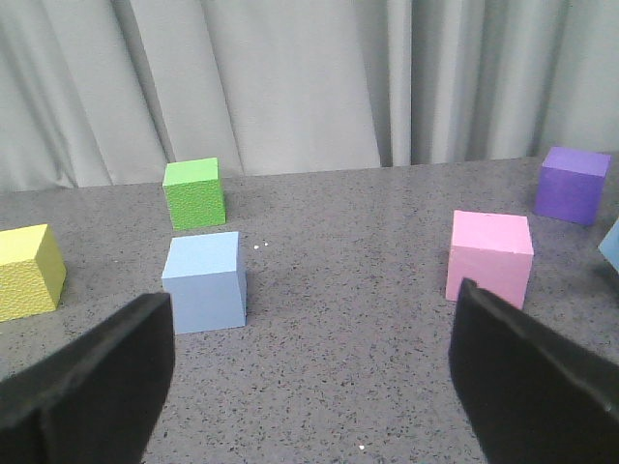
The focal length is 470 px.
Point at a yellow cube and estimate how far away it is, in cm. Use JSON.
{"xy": [30, 271], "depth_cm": 42.0}
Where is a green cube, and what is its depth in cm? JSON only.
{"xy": [193, 191], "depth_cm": 53.5}
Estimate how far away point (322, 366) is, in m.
0.367
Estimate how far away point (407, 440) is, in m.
0.311
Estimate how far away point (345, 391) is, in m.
0.347
